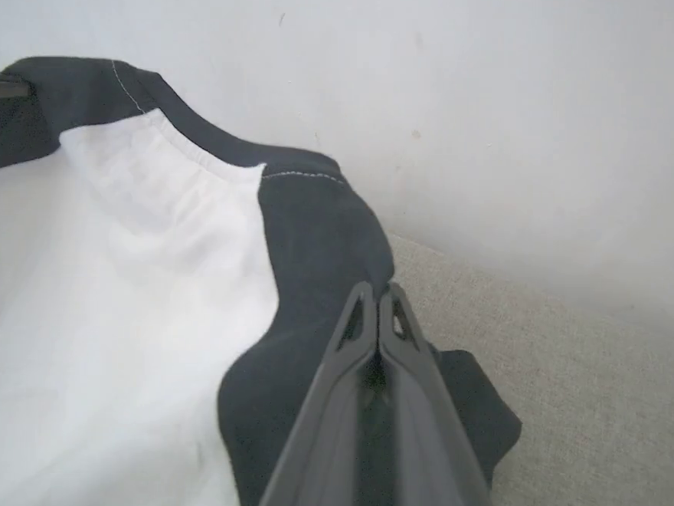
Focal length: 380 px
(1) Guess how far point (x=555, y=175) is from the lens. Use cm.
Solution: About 32.0 centimeters.
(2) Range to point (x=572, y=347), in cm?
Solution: About 25.1 centimeters.
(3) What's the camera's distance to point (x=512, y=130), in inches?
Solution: About 12.4 inches.
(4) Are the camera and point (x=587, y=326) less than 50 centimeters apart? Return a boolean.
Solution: True
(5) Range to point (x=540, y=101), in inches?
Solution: About 11.2 inches.
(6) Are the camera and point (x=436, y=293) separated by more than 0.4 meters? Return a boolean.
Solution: False
